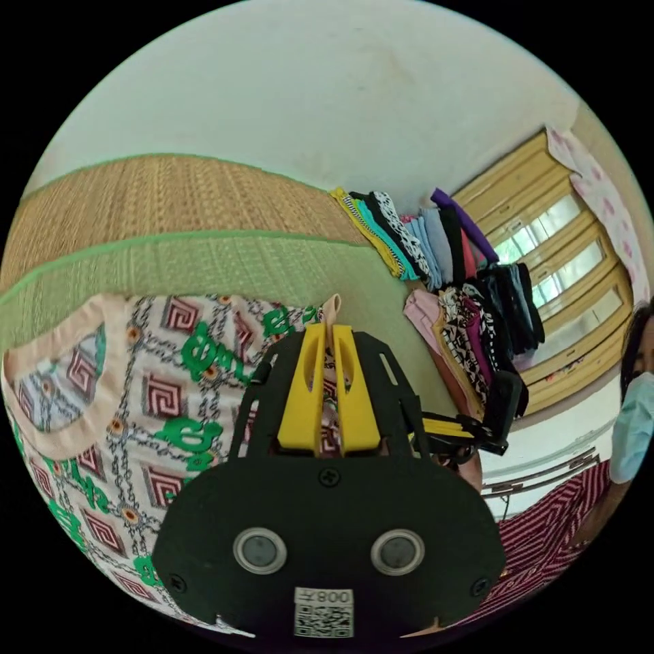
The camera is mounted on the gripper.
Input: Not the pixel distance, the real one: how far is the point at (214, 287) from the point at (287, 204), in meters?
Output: 0.323
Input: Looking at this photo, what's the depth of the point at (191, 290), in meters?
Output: 0.194
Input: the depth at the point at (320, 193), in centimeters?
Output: 56.4
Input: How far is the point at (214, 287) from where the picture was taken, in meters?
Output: 0.216
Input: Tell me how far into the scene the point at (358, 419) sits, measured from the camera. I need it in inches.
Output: 2.7
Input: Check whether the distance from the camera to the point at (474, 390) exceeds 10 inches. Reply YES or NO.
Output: YES
